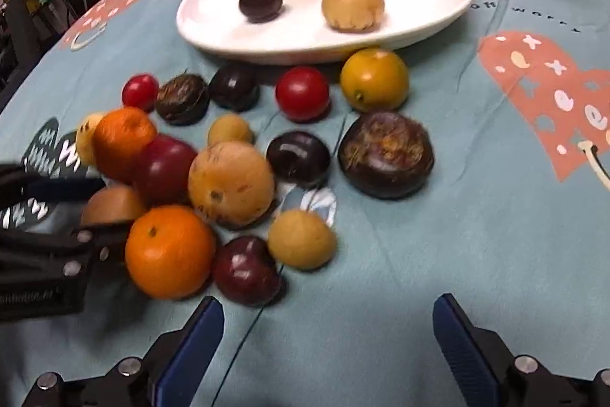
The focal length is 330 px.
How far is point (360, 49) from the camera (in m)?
0.165
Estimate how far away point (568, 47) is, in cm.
19.0
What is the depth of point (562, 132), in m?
0.161
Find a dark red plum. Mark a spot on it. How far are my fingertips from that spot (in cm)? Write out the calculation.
Where the fingertips would meet: at (332, 303), depth ≈ 12.9 cm
Dark red plum: at (245, 270), depth ≈ 12.9 cm
Ahead = object depth - fingertip depth = 12.9 - 12.9 = 0.0 cm
Right of the fingertips ≈ -3.5 cm
Down from the fingertips ≈ -1.3 cm
Straight-line distance = √(ahead² + right² + down²) = √(0.0² + (-3.5)² + (-1.3)²) = 3.7 cm
